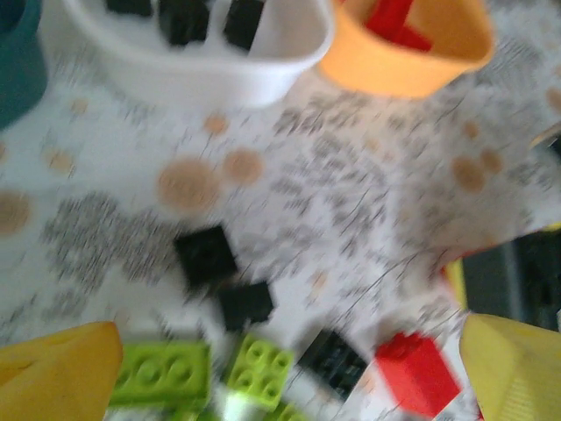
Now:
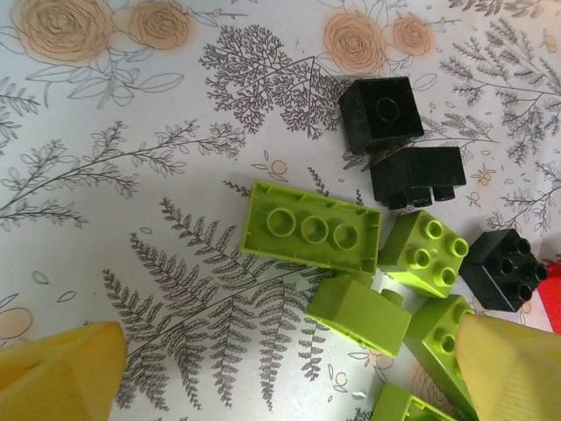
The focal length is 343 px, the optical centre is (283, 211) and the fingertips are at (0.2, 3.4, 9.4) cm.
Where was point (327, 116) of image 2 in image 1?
[166, 258]
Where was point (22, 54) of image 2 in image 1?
out of view
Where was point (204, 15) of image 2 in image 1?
[43, 194]
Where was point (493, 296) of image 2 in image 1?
[329, 387]
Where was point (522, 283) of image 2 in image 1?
[344, 378]
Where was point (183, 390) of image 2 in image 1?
out of view
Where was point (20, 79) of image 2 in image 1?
out of view
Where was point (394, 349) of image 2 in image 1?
out of view
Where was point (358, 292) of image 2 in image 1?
out of view
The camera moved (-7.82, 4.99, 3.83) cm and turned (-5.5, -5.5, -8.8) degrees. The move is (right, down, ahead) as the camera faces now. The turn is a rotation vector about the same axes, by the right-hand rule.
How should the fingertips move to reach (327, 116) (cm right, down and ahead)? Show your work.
Match in image 1: (166, 258)
Lens distortion: small
Corrected for the turn = (166, 258) rotated by (5.5, 5.5, 8.8) degrees = (199, 209)
Shift in x = 199 - 327 = -128 px
Pixels from centre = 199 - 283 = -84 px
Depth = (focal length × move right - pixels from centre × move ahead) / shift = (343 × (-7.82) - (-84) × 3.83) / (-128) = (-2682.26 - (-321.72)) / (-128) = -2360.54 / (-128) = 18.4 cm
Right of the camera = (x - centre x) × depth / focal length = (327 - 283) × 18.4 / 343 = 2.4 cm
Down from the camera = (y - centre y) × depth / focal length = (116 - 211) × 18.4 / 343 = -5.1 cm
From the fingertips = (right, down, depth) - fingertips = (2.4, -5.1, 18.4) - (0.2, 3.4, 9.4) = (2.2, -8.5, 9.0) cm
Between the fingers? no
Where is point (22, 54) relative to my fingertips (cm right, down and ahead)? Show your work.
Match in image 1: out of view, so can't triangulate
Estimated depth ≈ 14.5 cm
Right of the camera ≈ -11.2 cm
Down from the camera ≈ -6.7 cm
From the fingertips = (right, down, depth) - fingertips = (-11.2, -6.7, 14.5) - (0.2, 3.4, 9.4) = (-11.4, -10.1, 5.1) cm
Between the fingers? no
